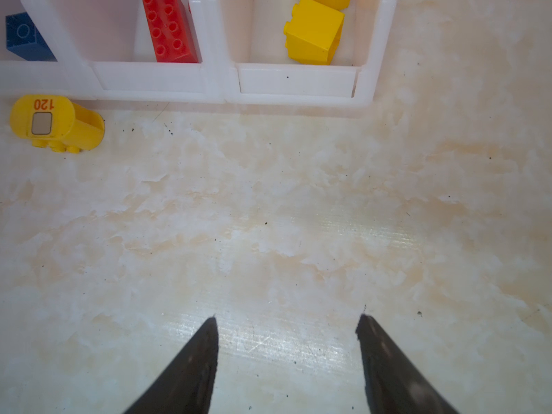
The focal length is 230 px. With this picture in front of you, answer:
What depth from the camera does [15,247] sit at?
248 mm

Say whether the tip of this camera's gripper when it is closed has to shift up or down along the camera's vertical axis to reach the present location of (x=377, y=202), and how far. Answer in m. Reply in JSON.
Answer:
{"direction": "up", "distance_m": 0.051}

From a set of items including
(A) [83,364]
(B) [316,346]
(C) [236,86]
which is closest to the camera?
(C) [236,86]

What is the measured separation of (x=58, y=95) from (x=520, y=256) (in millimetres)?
421

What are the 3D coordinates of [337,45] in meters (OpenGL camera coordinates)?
(0.057, 0.140, -0.206)

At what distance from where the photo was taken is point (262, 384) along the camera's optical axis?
0.211m

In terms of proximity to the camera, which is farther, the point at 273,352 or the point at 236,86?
the point at 273,352

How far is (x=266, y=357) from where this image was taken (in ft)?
0.692

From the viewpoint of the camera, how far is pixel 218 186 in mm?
223

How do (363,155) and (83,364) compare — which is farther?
(83,364)

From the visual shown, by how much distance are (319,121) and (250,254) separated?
0.432ft

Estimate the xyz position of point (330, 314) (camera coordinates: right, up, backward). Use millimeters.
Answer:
(48, -88, -205)

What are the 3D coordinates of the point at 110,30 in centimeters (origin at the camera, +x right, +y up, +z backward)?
(-14.7, 14.7, -20.9)

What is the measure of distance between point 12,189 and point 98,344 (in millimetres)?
174

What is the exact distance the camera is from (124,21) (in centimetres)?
22.1

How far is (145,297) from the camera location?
22.8 centimetres

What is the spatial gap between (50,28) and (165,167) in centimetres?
11.7

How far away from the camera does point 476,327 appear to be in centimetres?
18.8

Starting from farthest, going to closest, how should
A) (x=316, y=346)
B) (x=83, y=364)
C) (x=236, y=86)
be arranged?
(x=83, y=364) > (x=316, y=346) > (x=236, y=86)

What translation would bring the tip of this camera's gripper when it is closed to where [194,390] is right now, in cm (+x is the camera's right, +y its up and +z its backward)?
(-2.9, -0.7, 2.0)

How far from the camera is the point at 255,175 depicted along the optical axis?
0.716 feet

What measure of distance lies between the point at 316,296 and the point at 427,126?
0.173 meters

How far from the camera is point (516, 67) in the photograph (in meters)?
0.190

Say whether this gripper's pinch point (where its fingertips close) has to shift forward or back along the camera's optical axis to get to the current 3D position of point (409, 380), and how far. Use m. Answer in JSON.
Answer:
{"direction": "back", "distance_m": 0.034}

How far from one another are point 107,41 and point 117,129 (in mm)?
73

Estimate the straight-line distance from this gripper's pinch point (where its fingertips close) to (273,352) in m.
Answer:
0.136

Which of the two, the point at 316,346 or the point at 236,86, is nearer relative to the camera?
the point at 236,86
